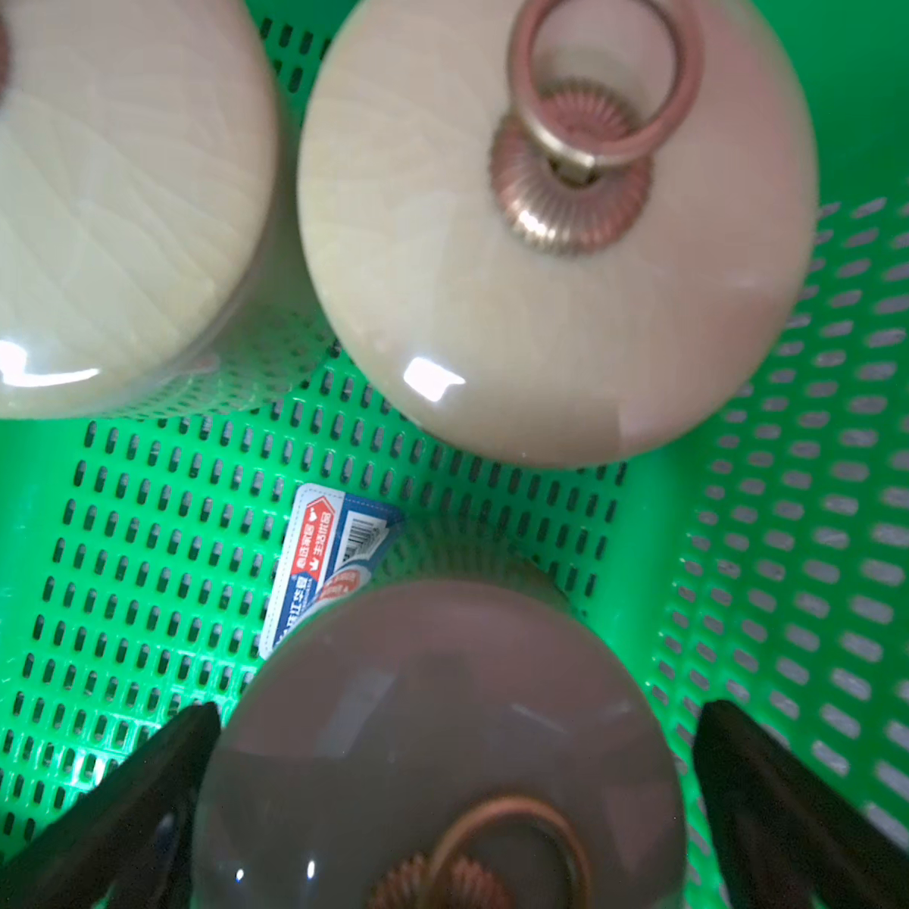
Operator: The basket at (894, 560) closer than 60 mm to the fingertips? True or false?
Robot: False.
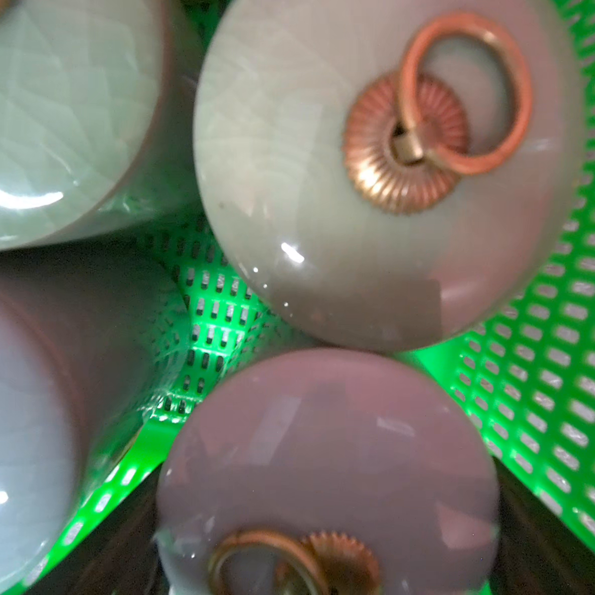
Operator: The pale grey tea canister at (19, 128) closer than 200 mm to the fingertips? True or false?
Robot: True.
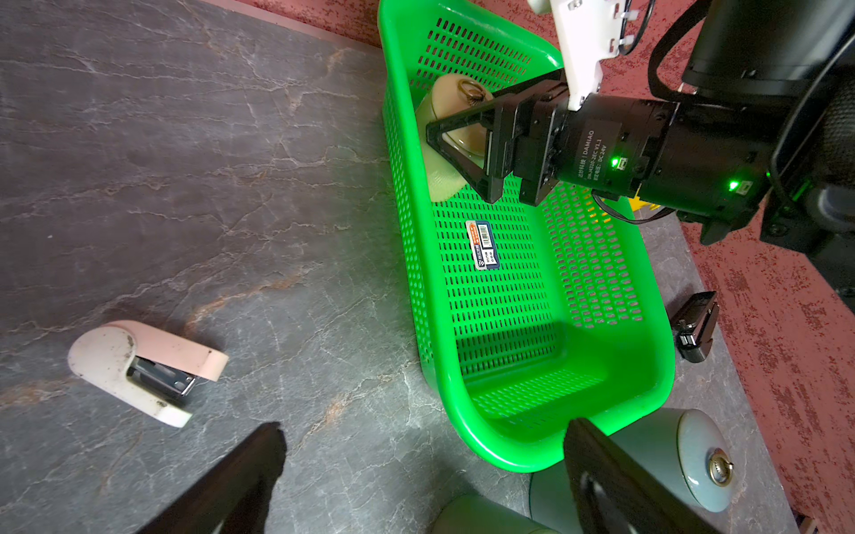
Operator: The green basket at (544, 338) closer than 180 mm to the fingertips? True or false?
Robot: False.
